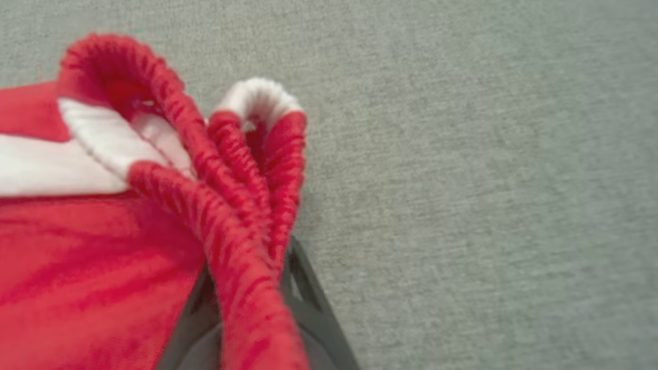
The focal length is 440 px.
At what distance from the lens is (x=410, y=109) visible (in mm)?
142

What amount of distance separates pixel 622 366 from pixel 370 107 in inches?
3.51

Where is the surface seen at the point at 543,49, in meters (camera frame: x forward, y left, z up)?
(0.162, -0.069, 0.045)

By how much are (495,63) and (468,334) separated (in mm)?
93

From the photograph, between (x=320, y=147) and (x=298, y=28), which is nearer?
(x=320, y=147)

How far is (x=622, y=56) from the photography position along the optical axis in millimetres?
161

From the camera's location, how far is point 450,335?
4.02 inches

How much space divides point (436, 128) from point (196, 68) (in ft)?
0.272

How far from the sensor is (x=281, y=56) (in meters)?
0.157

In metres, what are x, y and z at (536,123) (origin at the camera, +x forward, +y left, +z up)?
(0.141, -0.059, 0.018)

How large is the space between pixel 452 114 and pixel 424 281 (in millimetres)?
57

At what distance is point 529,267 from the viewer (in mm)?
113

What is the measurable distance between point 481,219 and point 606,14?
0.105 m

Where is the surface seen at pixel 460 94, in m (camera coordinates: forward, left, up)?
(0.147, -0.040, 0.028)

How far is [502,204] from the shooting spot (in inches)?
4.85

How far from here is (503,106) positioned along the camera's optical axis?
14.5 cm

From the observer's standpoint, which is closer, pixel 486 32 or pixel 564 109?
pixel 564 109

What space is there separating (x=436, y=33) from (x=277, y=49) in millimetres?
56

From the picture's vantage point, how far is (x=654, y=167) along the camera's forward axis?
133mm

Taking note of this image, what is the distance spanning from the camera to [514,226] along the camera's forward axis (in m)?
0.120

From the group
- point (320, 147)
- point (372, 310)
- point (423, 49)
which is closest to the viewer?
point (372, 310)

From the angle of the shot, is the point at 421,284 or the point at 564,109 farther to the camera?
the point at 564,109

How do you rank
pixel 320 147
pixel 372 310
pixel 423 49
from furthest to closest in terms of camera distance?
1. pixel 423 49
2. pixel 320 147
3. pixel 372 310
